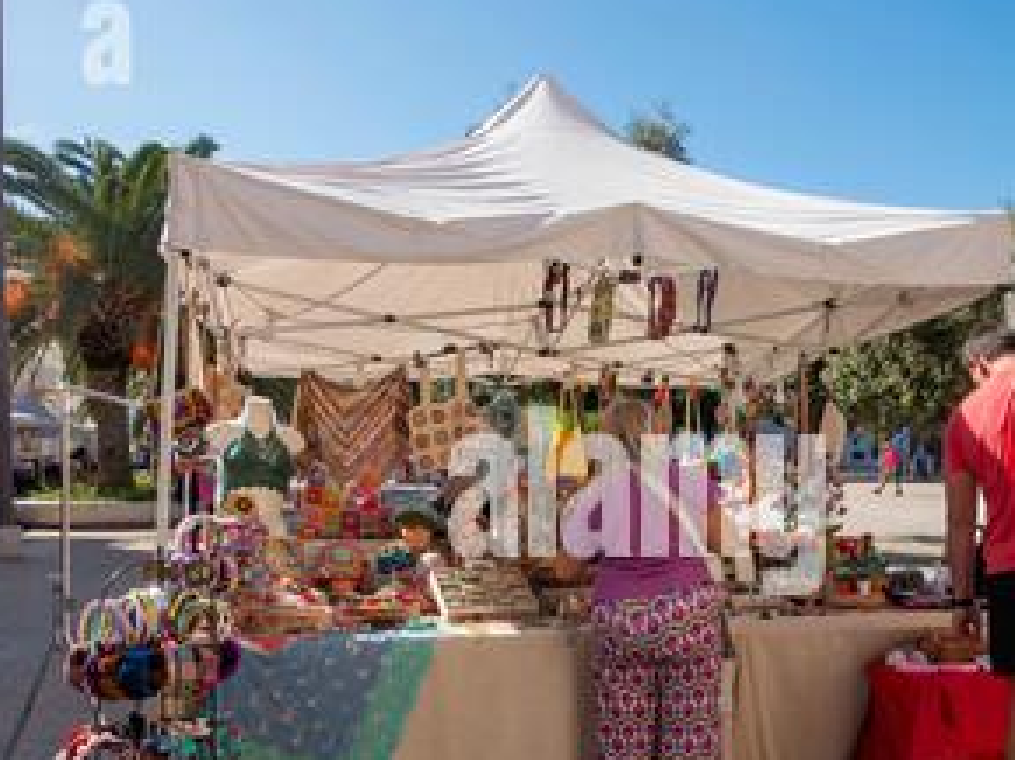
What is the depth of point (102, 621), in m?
3.78
